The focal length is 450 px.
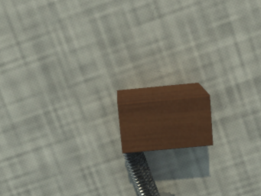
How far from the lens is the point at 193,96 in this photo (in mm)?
238

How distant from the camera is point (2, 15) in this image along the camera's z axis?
255mm

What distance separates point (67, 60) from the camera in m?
0.263

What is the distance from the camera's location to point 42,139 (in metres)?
0.274

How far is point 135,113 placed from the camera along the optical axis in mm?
237

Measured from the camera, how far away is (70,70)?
26.4 cm

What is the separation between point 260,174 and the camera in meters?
0.284
